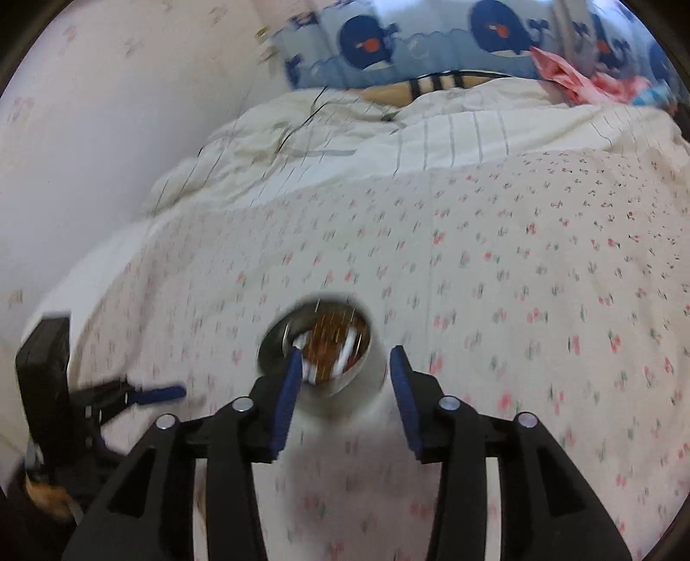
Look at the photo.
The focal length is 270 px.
### I'd like the distance from the camera to the spot at pixel <387, 229>. Round it. Use a full sentence.
The spot at pixel <387, 229> is at a depth of 13 inches.

### Which is more close to camera, the spot at pixel <448, 96> or the spot at pixel <473, 153>? Use a full sentence.
In the depth comparison of the spot at pixel <448, 96> and the spot at pixel <473, 153>, the closer one is the spot at pixel <473, 153>.

### I want the depth gap: how far behind the spot at pixel <311, 444> is the spot at pixel <369, 315>? Round it. Use a full sentence.
The distance from the camera to the spot at pixel <369, 315> exceeds that to the spot at pixel <311, 444> by 3 inches.

### distance from camera to the spot at pixel <513, 130>? Round it. Use a full sentence.
From the viewpoint of this photo, the spot at pixel <513, 130> is 15 inches away.

### please estimate depth for the spot at pixel <489, 255>
Round it. Use a full sentence.
The depth at the spot at pixel <489, 255> is 9 inches.

### How long would a straight line from the spot at pixel <489, 255> to the spot at pixel <387, 229> be? Round it. Use a full sentence.
The vector from the spot at pixel <489, 255> to the spot at pixel <387, 229> has a length of 5 inches.

### distance from the spot at pixel <513, 130> to the spot at pixel <369, 315>? Round it. Use a full sentence.
The 3D distance between the spot at pixel <513, 130> and the spot at pixel <369, 315> comes to 18 inches.

